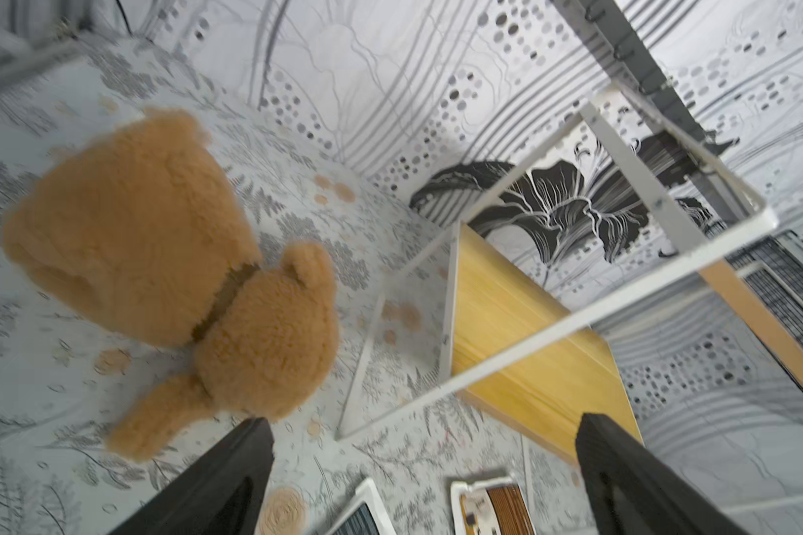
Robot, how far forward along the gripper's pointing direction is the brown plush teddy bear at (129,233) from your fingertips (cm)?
Roughly 12.8 centimetres
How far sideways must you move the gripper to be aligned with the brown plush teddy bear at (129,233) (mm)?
184 millimetres to the left
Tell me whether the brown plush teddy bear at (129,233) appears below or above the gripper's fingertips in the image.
Above
